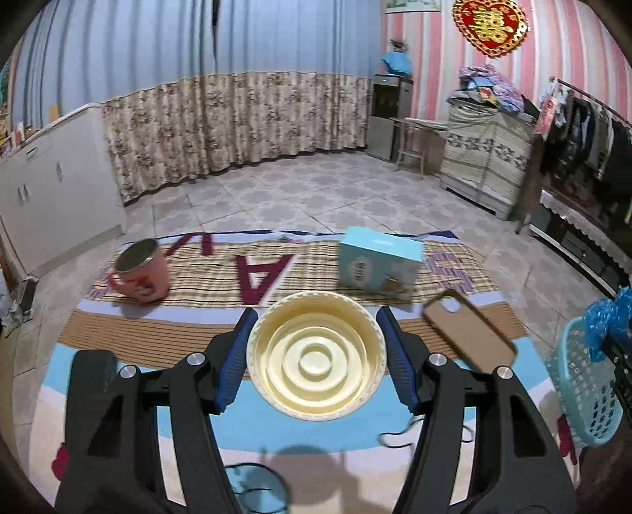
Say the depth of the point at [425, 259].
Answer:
15.4 in
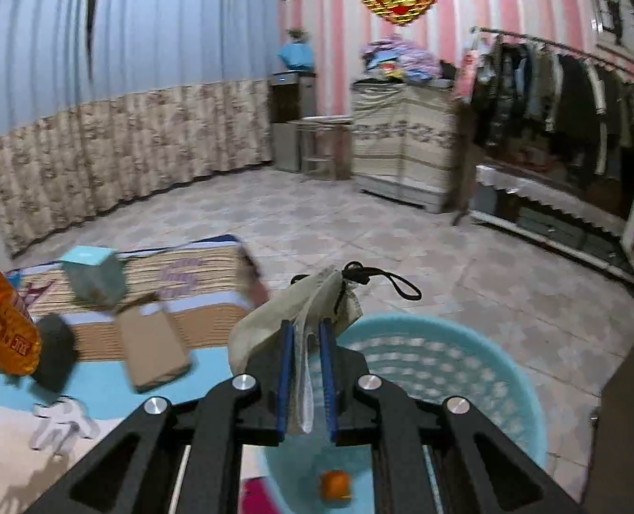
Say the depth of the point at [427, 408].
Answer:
2.7 in
